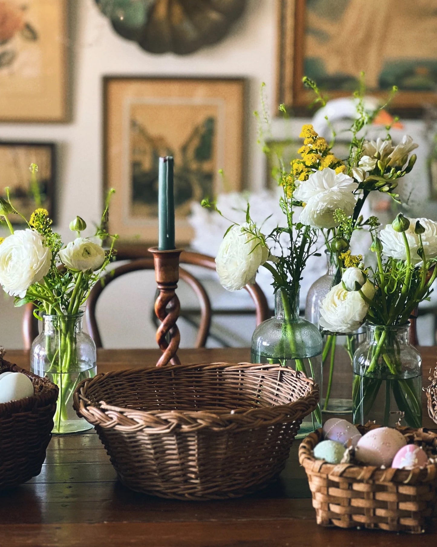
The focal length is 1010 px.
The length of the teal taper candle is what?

Approx. 0.4 feet

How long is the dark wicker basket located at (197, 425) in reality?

Approx. 0.9 feet

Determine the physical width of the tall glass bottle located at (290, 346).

Approx. 0.3 feet

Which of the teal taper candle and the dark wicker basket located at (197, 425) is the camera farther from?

The teal taper candle

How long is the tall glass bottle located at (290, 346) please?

Approx. 0.6 feet

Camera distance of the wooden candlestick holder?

Approx. 4.6 feet

